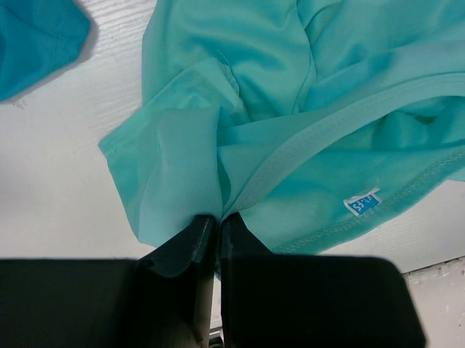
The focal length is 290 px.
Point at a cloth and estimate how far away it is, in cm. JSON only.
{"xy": [265, 108], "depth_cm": 24.1}
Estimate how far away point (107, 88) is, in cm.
25.0
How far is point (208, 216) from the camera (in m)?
0.12
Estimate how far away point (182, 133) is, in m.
0.15
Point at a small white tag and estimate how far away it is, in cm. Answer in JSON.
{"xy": [357, 204], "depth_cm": 19.7}
